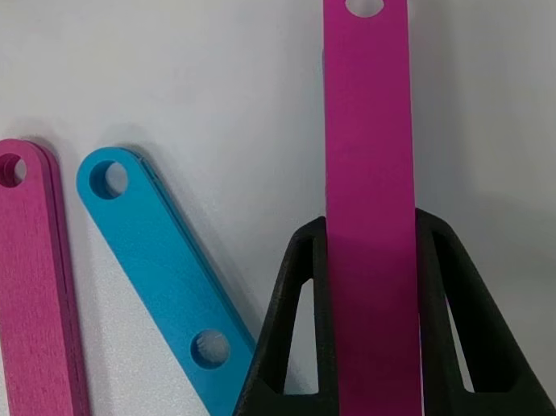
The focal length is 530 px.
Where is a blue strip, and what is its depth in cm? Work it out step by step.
Location: (140, 223)
Edge pixels: (141, 301), (206, 262)
Span in pixels = √((206 - 141)² + (301 - 262)²) = 76 px
True span ≈ 2.0 cm
Distance = focal length × true span / span in pixels = 530 × 2.0 / 76 = 13.9 cm
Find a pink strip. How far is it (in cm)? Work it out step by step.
Location: (369, 150)
Edge pixels: (326, 225), (414, 222)
Span in pixels = √((414 - 326)² + (225 - 222)²) = 88 px
True span ≈ 2.0 cm
Distance = focal length × true span / span in pixels = 530 × 2.0 / 88 = 12.0 cm
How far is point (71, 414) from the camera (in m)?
0.14
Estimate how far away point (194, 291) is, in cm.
13.3
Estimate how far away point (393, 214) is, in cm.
11.8
